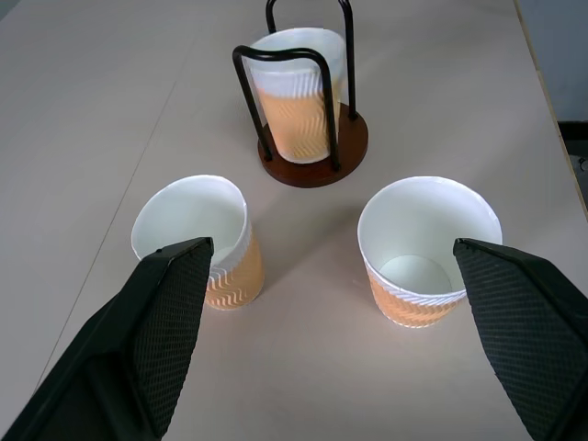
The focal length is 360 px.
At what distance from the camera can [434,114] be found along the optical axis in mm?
340

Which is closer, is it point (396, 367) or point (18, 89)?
point (396, 367)

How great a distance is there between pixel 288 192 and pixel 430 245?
131 millimetres

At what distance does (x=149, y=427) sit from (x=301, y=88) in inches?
9.01

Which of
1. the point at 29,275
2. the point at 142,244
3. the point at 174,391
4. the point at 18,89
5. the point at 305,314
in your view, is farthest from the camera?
the point at 18,89

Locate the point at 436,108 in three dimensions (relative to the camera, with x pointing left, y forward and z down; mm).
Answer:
(-135, 342, -108)

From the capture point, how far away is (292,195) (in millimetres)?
322

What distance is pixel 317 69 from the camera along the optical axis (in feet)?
0.793

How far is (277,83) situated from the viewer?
249 millimetres

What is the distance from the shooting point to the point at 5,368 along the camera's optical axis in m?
0.281

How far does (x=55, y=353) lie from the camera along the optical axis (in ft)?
0.921

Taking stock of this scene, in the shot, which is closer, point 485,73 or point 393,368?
point 393,368

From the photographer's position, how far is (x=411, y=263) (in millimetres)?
265

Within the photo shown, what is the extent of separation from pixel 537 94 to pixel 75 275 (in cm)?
44.8

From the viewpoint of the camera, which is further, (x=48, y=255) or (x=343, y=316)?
(x=48, y=255)

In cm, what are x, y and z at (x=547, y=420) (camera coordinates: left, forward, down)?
(-4.7, 6.6, 3.7)

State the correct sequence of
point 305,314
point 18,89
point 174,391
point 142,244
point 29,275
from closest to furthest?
point 174,391 < point 142,244 < point 305,314 < point 29,275 < point 18,89

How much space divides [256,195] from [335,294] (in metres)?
0.117

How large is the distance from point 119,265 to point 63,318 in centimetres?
6.0

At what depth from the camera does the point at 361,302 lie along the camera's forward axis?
0.867 ft

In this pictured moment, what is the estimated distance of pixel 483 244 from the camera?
9.5 cm

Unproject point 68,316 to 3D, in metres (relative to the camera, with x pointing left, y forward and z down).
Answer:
(0.187, 0.296, 0.078)

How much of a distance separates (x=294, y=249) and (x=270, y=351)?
8.1 centimetres
